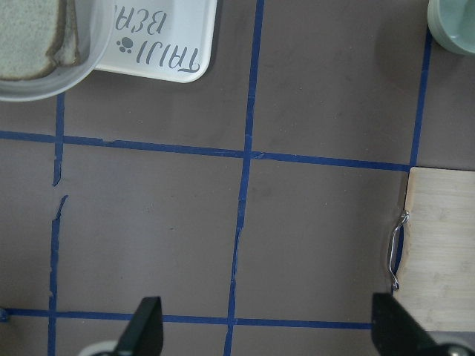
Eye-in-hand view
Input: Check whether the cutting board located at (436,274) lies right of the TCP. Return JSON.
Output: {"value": true}
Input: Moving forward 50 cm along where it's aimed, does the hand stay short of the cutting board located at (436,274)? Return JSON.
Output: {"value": false}
